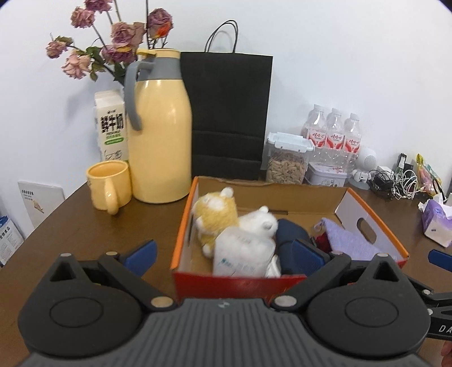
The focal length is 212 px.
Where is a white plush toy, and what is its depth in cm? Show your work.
Position in the image: (260, 222)
Endpoints: (244, 215), (277, 225)
Size in pixels = √((277 − 244)² + (225 − 215)²) = 34 px
Real size ≈ 5.2 cm
Depth = focal length × real size ÷ size in pixels = 212 × 5.2 ÷ 34 = 32.4 cm
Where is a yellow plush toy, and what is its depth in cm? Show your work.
Position in the image: (215, 212)
Endpoints: (196, 228), (238, 217)
Size in pixels = √((238 − 196)² + (228 − 217)²) = 43 px
Real size ≈ 5.5 cm
Depth = focal length × real size ÷ size in pixels = 212 × 5.5 ÷ 43 = 27.1 cm
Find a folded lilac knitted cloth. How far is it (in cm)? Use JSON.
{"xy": [350, 240], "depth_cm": 28.1}
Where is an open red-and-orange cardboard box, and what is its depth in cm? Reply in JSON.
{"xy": [285, 195], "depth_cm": 41.3}
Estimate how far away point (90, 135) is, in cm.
63.2
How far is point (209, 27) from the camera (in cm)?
47.3
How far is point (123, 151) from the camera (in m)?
0.495
